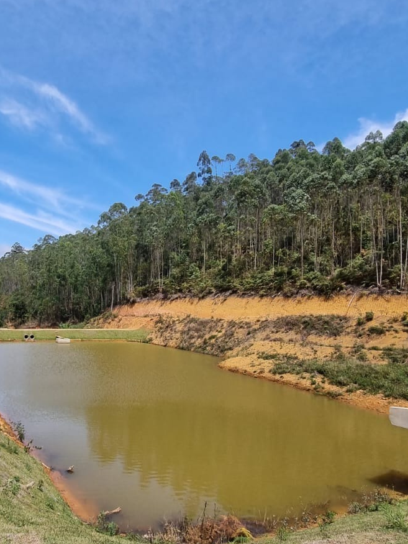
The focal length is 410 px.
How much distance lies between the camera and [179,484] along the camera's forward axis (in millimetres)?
10382

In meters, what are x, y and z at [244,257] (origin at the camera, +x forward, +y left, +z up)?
(53.58, -4.65, 1.57)

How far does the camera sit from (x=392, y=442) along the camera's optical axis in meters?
14.9

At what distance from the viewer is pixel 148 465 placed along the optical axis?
11.4 metres

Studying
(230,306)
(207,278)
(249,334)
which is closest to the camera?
(249,334)

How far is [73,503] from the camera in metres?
8.90

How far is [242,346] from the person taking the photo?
34.6 metres

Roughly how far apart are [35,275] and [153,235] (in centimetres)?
2788

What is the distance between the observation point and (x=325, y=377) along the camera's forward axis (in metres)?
23.7

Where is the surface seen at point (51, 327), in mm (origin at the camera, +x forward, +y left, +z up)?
(62279, 24556, -9068)

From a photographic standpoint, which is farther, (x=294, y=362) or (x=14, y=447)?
(x=294, y=362)

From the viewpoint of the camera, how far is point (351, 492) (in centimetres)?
1081

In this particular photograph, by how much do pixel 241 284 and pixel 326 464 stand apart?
3448 cm

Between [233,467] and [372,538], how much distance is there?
6.02 metres

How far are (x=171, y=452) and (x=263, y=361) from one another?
57.6ft

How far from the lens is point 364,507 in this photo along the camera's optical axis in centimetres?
959

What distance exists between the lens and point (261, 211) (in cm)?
6003

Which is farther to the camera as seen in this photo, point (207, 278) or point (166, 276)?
point (166, 276)

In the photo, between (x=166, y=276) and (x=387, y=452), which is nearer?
(x=387, y=452)

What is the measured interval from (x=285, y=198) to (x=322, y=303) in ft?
95.6

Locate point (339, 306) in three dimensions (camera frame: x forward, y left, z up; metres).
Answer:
(36.44, -10.96, -3.05)

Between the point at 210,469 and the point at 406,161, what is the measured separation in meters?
46.9

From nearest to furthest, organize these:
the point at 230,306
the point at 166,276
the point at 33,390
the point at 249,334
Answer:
the point at 33,390, the point at 249,334, the point at 230,306, the point at 166,276
